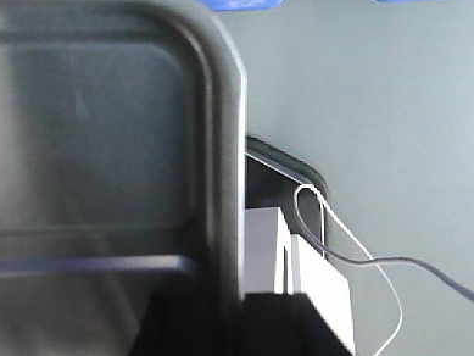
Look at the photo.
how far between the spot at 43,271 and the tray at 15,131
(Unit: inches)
1.3
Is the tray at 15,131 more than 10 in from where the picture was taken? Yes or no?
No
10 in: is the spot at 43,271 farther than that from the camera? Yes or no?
No
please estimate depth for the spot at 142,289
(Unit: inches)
5.1
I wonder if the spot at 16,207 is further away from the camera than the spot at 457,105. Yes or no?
No
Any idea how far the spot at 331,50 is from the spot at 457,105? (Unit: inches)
8.9
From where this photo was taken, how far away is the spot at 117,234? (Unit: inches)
5.1
